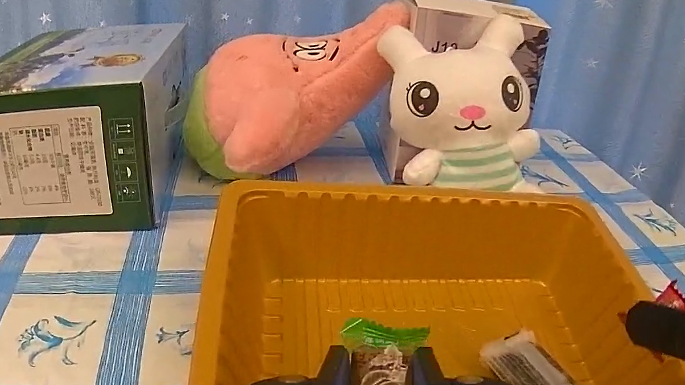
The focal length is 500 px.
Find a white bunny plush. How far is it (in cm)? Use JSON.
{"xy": [456, 104], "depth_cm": 38.1}
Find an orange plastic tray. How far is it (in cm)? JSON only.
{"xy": [475, 268], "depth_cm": 36.9}
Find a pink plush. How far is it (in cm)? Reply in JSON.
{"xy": [276, 95], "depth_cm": 41.0}
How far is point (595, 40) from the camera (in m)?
0.651
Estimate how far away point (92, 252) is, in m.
0.345
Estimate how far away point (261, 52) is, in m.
0.432
